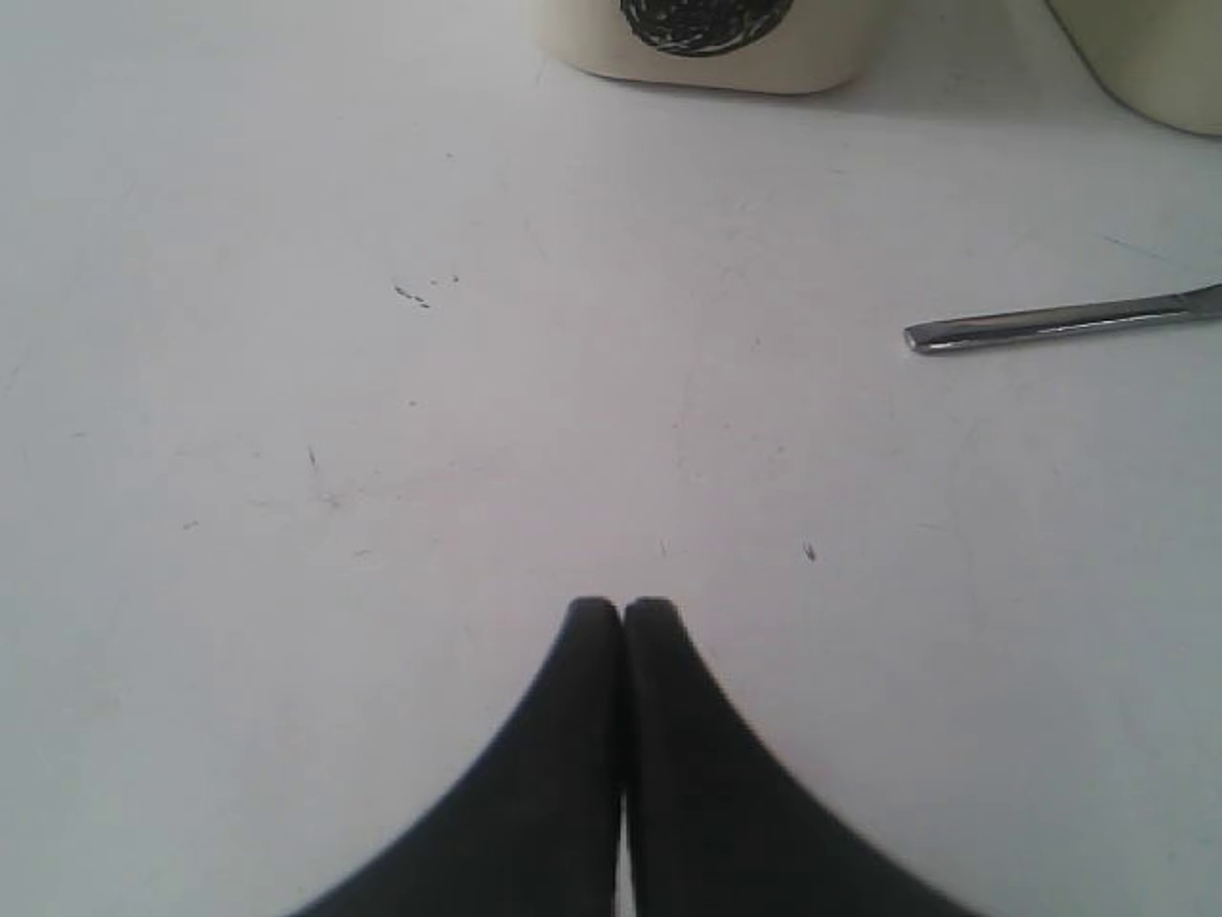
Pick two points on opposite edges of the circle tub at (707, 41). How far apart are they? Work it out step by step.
True span: about 13.9 cm
Opposite edges: (543, 46), (871, 46)
Span in the image = 871 - 543 = 328 px
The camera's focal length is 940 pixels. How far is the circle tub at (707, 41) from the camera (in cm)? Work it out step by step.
Distance from the camera = focal length * true span / span in the image = 940 * 13.9 / 328 = 39.8 cm
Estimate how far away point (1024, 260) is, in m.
0.35
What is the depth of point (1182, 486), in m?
0.28
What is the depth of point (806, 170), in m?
0.38
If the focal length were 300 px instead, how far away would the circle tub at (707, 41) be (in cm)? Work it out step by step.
Distance from the camera = focal length * true span / span in the image = 300 * 13.9 / 328 = 12.7 cm
